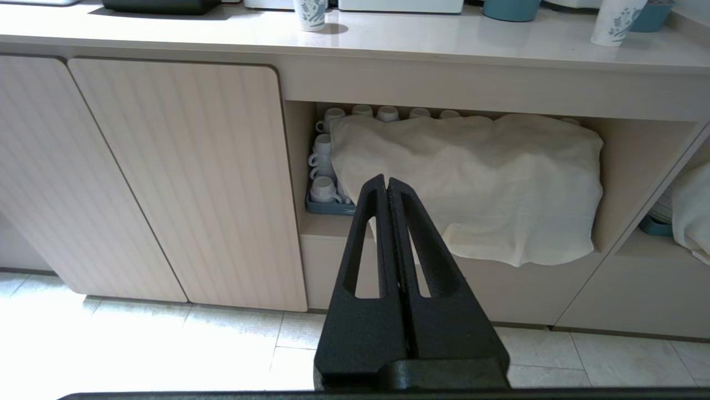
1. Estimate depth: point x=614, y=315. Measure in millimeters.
1116
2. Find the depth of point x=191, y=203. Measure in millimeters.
907
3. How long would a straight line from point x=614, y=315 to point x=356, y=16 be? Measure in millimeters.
1146
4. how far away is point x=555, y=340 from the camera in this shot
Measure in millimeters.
1179
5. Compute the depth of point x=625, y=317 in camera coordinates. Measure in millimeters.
1116
